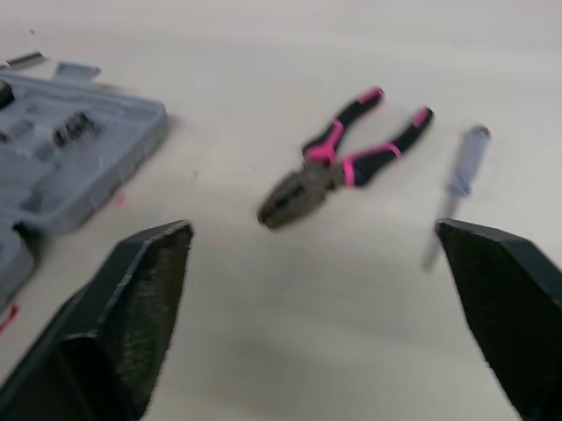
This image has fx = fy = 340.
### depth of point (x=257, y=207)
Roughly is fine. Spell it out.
twenty centimetres

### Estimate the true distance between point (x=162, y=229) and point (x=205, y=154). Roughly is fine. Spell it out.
fifteen centimetres

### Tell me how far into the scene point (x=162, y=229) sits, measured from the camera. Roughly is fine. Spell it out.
nine centimetres

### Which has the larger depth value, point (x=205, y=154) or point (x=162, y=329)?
point (x=205, y=154)

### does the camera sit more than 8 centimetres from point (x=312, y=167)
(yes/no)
yes

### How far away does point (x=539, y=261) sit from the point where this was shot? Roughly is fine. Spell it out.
seven centimetres

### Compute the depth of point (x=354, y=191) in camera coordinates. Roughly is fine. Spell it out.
twenty-one centimetres

